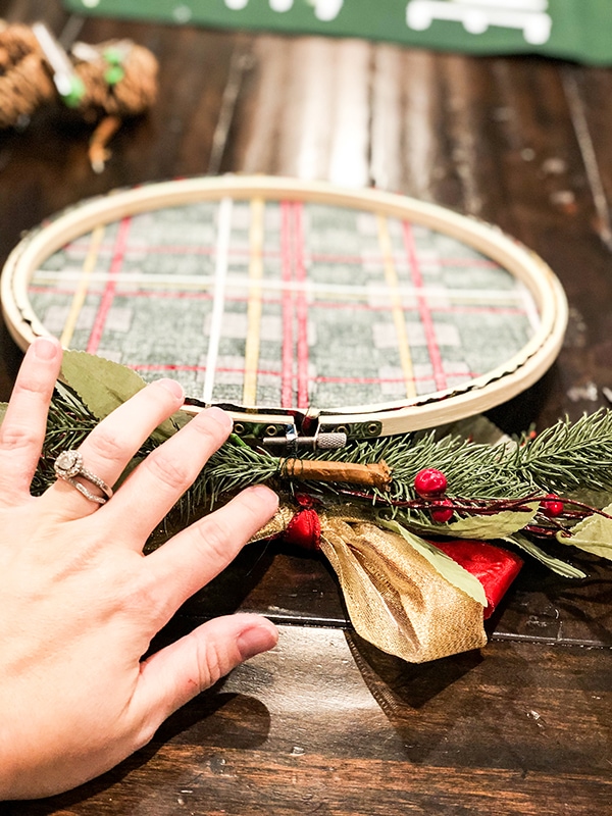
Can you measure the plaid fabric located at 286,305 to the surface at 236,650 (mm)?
178

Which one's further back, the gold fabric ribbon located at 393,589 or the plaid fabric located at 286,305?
plaid fabric

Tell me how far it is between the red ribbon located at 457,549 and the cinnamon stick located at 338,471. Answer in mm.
58

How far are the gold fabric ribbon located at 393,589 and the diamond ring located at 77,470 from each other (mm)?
122

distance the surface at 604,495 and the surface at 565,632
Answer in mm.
54

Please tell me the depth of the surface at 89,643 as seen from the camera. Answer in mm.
387

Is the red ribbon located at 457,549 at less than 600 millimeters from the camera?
yes

